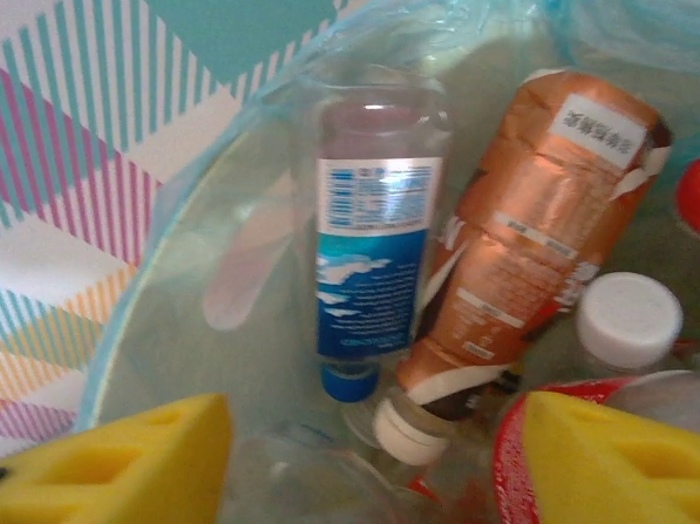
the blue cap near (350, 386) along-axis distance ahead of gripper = 10.9cm.
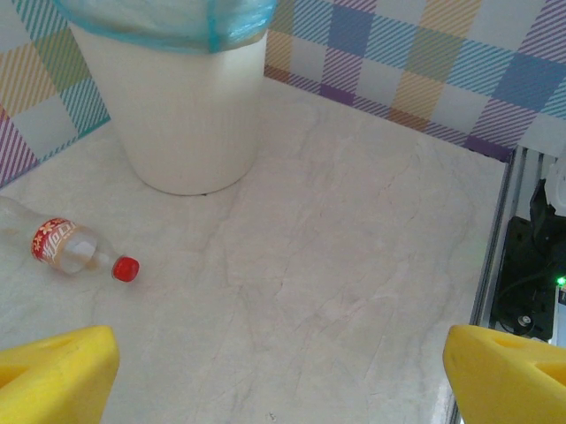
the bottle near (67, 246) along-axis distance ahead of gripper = 29.8cm.
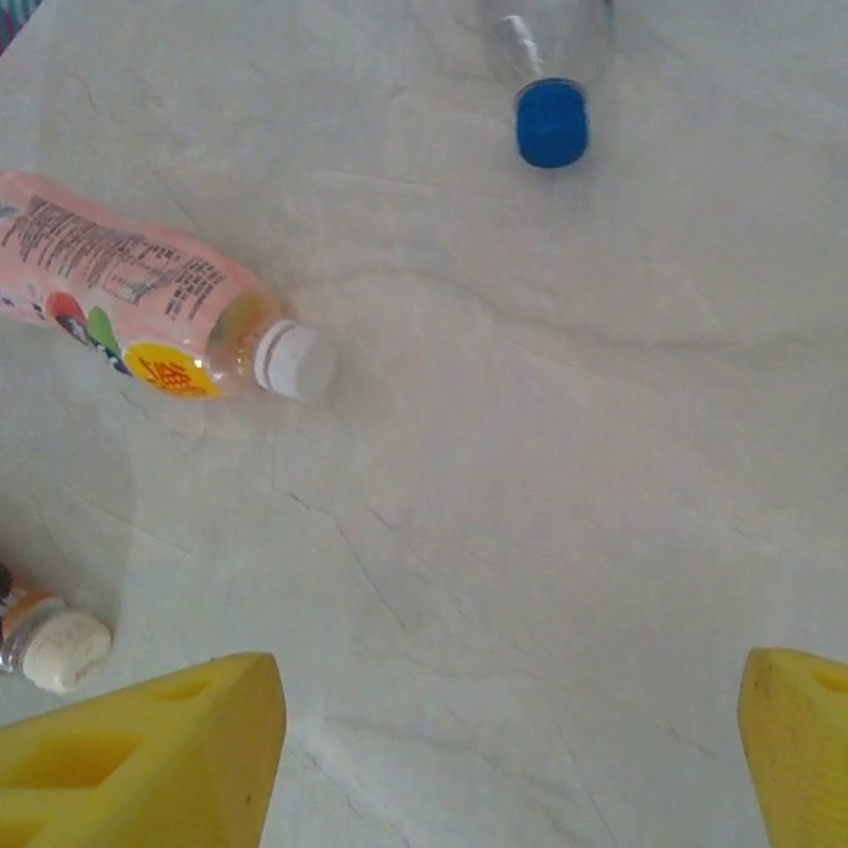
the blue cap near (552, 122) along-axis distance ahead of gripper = 23.8cm.
